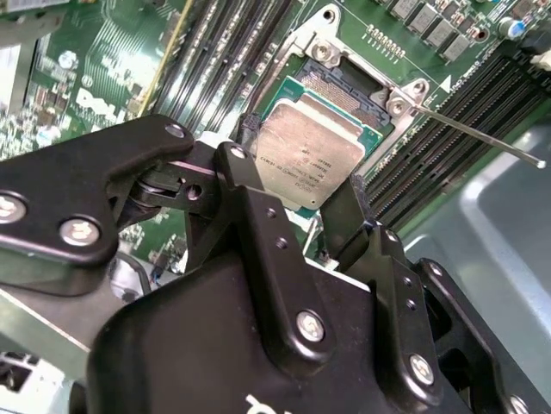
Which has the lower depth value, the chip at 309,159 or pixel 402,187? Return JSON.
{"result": "chip at 309,159"}
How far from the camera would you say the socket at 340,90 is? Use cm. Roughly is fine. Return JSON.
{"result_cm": 16}
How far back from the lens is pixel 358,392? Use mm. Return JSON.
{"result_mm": 67}
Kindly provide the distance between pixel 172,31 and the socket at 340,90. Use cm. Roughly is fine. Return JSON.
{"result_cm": 8}
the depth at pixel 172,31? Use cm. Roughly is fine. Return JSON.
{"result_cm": 15}
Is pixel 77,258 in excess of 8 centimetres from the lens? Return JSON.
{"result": false}
